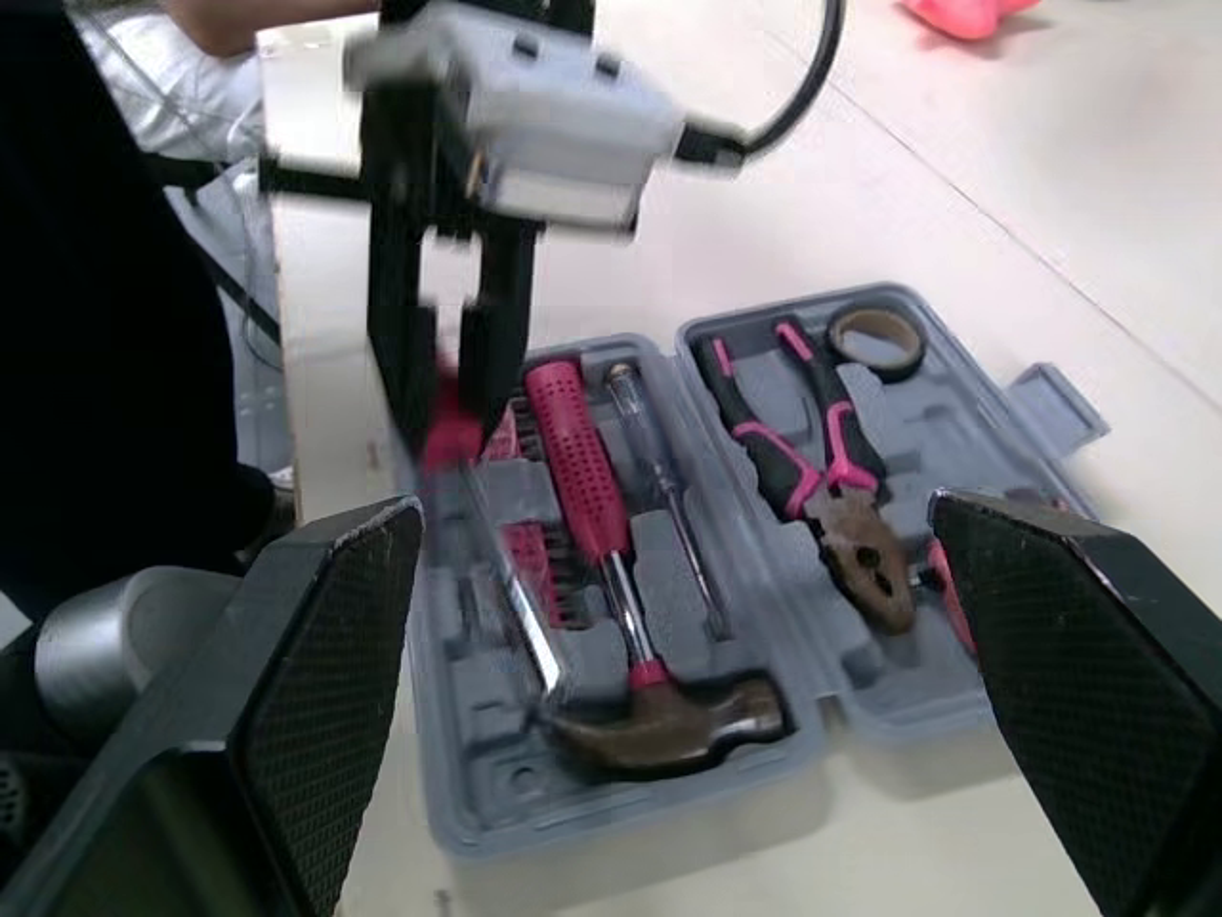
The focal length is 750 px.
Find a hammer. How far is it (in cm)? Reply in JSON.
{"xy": [673, 730], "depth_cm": 22.4}
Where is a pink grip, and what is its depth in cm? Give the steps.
Location: (583, 476)
Edges: (552, 470), (603, 453)
Apparent span = √((603 − 552)² + (470 − 453)²) = 54 px
Real span ≈ 2.1 cm
Distance = focal length × real span / apparent span = 750 × 2.1 / 54 = 29.2 cm
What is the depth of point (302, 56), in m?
0.593
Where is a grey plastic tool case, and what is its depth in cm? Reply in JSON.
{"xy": [503, 793], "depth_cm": 21.7}
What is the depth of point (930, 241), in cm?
41.2
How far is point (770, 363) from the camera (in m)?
0.334
